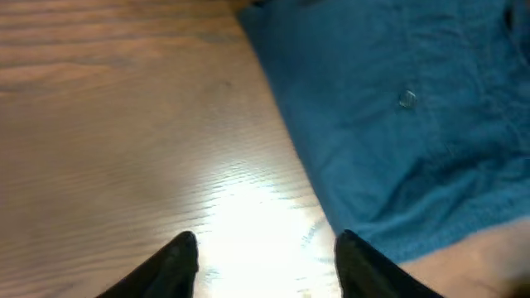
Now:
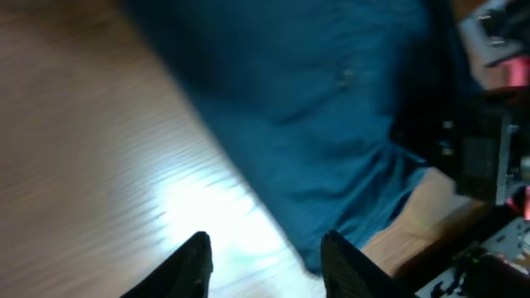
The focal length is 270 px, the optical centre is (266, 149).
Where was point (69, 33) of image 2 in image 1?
[238, 58]
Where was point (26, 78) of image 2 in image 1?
[205, 84]
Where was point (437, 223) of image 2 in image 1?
[509, 280]
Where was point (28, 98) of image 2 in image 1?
[202, 97]
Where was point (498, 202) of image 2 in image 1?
moved
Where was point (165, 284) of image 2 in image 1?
on the gripper
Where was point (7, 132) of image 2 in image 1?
[183, 118]
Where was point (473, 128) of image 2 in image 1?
moved
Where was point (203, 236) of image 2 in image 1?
on the gripper
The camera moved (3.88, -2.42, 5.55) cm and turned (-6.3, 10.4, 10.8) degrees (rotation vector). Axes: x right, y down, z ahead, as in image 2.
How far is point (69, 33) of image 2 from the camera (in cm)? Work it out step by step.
In image 1: (238, 58)
Lens distortion: small
Without the rotation = (238, 58) rotated by (6.3, -10.4, -10.8) degrees = (163, 31)
Disparity in x = 163 - 69 = 94 px
Pixels from centre = 163 - 266 = -103 px
Depth = (focal length × move right - pixels from centre × move ahead) / disparity = (270 × 3.88 - (-103) × 5.55) / 94 = (1047.6 - (-571.65)) / 94 = 1619.25 / 94 = 17.2 cm
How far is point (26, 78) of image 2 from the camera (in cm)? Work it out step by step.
In image 1: (205, 84)
Lens distortion: small
Without the rotation = (205, 84) rotated by (6.3, -10.4, -10.8) degrees = (132, 65)
Disparity in x = 132 - 26 = 106 px
Pixels from centre = 132 - 266 = -134 px
Depth = (focal length × move right - pixels from centre × move ahead) / disparity = (270 × 3.88 - (-134) × 5.55) / 106 = (1047.6 - (-743.7)) / 106 = 1791.3 / 106 = 16.9 cm
